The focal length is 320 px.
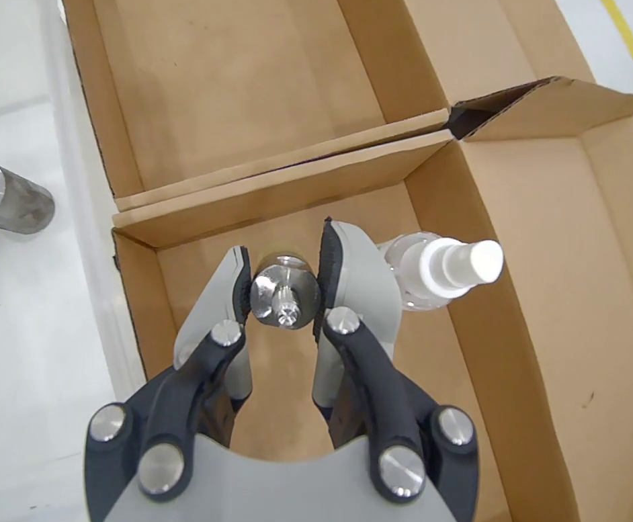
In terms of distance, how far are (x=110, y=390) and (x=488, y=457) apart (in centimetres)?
29.2

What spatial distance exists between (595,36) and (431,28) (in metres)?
1.571

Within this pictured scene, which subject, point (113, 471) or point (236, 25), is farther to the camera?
point (236, 25)

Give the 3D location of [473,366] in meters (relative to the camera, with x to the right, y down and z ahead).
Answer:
(0.120, 0.082, 0.254)

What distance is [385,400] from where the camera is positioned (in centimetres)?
7.1

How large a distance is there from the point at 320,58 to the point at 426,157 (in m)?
0.130

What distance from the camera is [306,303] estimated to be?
0.369 feet

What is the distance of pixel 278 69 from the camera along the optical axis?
0.257m

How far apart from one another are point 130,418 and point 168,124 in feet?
0.761

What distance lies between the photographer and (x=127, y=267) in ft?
0.555

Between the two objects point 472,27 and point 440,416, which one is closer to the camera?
point 440,416

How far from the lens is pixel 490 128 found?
202 millimetres

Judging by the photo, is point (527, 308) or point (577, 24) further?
point (577, 24)

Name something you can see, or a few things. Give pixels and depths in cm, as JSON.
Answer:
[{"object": "steel cylinder", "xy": [0, 197], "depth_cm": 17.1}, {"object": "white spray bottle", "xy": [447, 270], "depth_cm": 12.8}]

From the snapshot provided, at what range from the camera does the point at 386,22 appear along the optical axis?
228 millimetres

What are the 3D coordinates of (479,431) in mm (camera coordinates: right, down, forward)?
(128, 135, 257)

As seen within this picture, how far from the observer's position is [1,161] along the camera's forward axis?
0.217 metres

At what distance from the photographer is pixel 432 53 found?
20.8 centimetres
